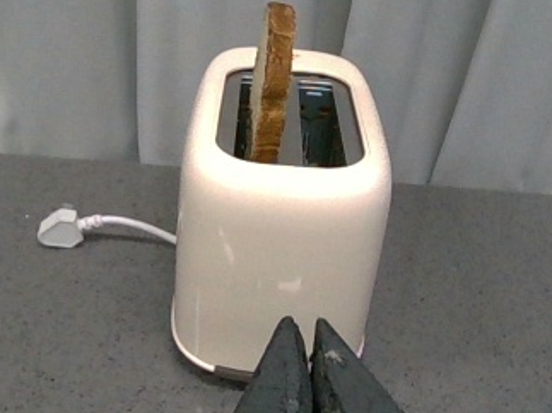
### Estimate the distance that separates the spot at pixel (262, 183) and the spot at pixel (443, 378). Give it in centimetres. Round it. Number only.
22

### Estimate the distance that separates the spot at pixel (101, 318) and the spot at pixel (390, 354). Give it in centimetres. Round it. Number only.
22

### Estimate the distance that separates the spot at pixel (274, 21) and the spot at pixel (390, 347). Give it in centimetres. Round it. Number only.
26

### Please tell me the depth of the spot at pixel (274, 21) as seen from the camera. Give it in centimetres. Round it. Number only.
40

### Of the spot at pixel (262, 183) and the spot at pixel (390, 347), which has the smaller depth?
spot at pixel (262, 183)

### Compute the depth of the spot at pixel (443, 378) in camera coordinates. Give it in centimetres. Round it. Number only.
50

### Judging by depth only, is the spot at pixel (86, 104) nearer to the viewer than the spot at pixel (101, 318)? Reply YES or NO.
NO

